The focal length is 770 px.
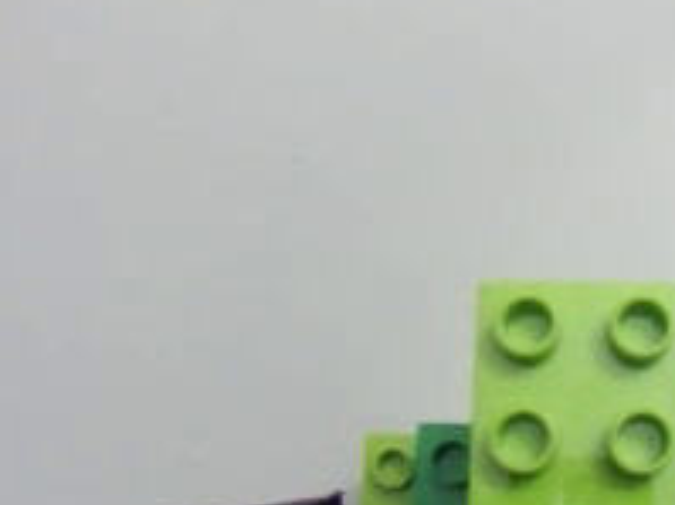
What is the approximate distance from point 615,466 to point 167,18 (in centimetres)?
24.4

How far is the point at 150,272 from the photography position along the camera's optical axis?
242mm

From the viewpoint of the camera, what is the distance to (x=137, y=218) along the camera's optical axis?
25.1 centimetres

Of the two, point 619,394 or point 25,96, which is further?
point 25,96

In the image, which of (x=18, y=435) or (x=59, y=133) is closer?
(x=18, y=435)

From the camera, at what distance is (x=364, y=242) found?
8.77 inches

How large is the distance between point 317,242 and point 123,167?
0.081 meters

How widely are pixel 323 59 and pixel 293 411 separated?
0.373 ft

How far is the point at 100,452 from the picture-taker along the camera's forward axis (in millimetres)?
227

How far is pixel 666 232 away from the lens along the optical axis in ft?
0.647

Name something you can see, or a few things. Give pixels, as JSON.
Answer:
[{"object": "darker green brick", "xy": [429, 499]}]

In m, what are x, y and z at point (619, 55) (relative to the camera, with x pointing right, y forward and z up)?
(0.084, 0.220, 0.062)

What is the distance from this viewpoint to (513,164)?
0.218m

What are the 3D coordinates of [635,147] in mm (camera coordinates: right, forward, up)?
(84, 208, 31)

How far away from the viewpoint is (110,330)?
9.44 inches

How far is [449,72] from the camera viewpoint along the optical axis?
235 mm

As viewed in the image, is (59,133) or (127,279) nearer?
(127,279)

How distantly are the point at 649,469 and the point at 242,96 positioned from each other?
199 millimetres
